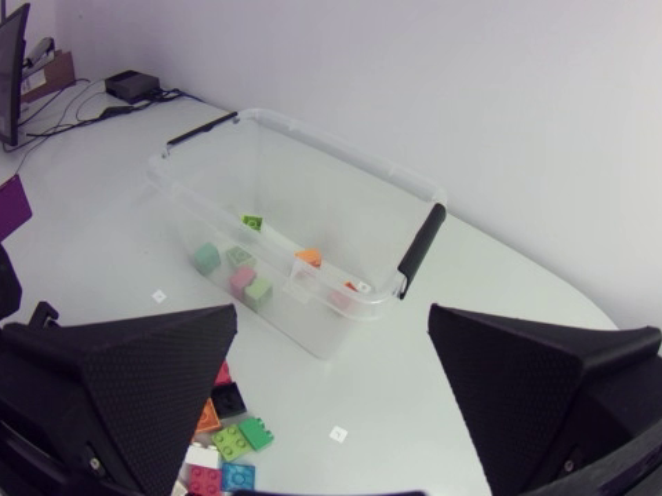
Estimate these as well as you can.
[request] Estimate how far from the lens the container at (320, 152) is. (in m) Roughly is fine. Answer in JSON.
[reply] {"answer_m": 0.37}
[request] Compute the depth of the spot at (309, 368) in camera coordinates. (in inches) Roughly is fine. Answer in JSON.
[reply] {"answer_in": 14}
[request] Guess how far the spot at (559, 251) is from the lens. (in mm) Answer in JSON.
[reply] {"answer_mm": 507}
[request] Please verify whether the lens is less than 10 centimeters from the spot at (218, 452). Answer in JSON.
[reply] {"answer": false}
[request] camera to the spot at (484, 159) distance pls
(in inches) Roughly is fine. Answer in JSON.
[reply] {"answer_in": 20}
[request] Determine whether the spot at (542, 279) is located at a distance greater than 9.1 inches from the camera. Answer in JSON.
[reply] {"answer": true}
